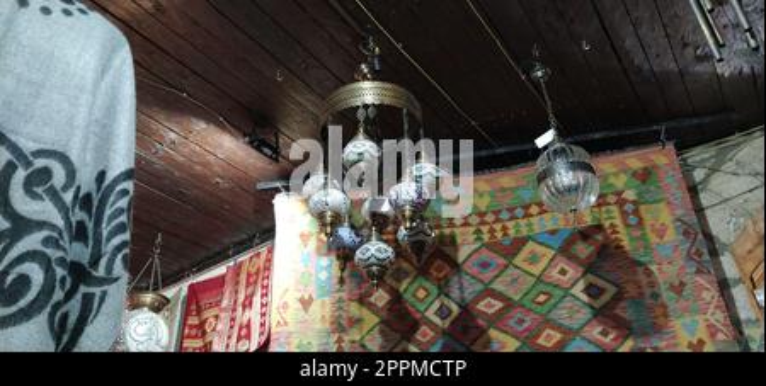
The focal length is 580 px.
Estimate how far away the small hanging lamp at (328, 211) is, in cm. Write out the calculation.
Opposite edges: (318, 190), (342, 223)
Physical span: about 21.0 cm
Span in the image = sqrt((342 - 318)^2 + (223 - 190)^2) = 41 px
Distance = focal length * physical span / span in the image = 580 * 21.0 / 41 = 297.1 cm
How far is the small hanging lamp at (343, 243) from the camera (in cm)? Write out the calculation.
Opposite edges: (361, 235), (339, 269)
Physical span: about 24.3 cm
Span in the image = sqrt((361 - 339)^2 + (269 - 235)^2) = 40 px
Distance = focal length * physical span / span in the image = 580 * 24.3 / 40 = 352.4 cm
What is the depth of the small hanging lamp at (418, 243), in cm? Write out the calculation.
Opposite edges: (401, 224), (428, 253)
Physical span: about 25.9 cm
Span in the image = sqrt((428 - 401)^2 + (253 - 224)^2) = 40 px
Distance = focal length * physical span / span in the image = 580 * 25.9 / 40 = 375.6 cm
